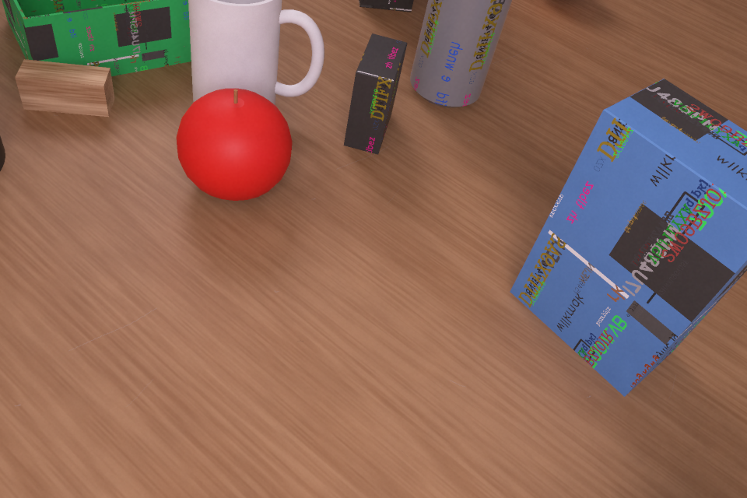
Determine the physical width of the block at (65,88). about 0.038 m
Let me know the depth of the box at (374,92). about 0.521 m
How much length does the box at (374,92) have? about 0.093 m
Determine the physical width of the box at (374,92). about 0.033 m
